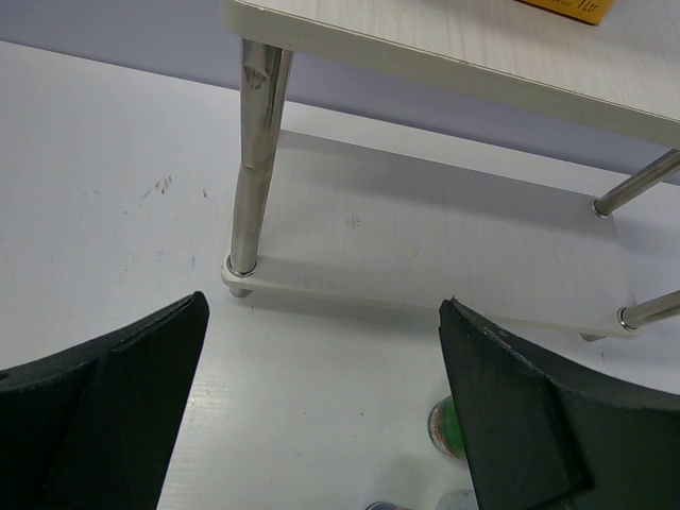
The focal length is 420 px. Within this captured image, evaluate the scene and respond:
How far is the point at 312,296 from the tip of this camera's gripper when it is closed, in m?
0.276

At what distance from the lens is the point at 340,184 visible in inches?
18.84

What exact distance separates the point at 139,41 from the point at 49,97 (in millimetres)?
130

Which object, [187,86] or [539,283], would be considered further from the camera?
[187,86]

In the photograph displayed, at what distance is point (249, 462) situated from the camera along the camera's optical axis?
398 millimetres

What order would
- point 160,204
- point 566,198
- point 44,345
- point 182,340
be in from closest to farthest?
1. point 182,340
2. point 44,345
3. point 160,204
4. point 566,198

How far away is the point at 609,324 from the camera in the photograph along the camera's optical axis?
489 millimetres

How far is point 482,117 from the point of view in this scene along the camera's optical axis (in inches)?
24.14

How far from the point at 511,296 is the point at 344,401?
221mm

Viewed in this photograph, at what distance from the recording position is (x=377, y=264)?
0.447 meters

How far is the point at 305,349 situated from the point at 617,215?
557mm

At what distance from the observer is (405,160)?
1.698 ft

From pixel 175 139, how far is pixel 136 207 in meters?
0.108

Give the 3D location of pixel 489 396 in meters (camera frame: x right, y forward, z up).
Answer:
(0.037, 0.100, -0.034)

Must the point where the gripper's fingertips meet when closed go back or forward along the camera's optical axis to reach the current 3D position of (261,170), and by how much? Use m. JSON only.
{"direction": "forward", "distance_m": 0.107}

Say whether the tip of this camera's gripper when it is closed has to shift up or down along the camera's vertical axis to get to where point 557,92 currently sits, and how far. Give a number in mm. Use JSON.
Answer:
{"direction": "up", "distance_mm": 91}

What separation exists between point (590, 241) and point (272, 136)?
47.7 centimetres

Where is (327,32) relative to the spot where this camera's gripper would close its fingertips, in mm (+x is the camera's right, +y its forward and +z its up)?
(2, 14, 107)

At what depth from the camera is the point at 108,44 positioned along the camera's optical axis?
1.714 ft

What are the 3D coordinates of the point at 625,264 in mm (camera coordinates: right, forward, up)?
(373, 535, -8)

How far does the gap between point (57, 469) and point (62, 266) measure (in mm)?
433

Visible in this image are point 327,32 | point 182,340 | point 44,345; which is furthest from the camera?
point 44,345

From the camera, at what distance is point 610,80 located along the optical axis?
0.193m

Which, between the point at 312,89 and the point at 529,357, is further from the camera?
the point at 312,89

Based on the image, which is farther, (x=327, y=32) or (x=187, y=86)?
(x=187, y=86)

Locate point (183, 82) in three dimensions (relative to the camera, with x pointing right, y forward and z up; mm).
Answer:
(-213, 566, 241)

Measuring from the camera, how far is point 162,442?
114 mm
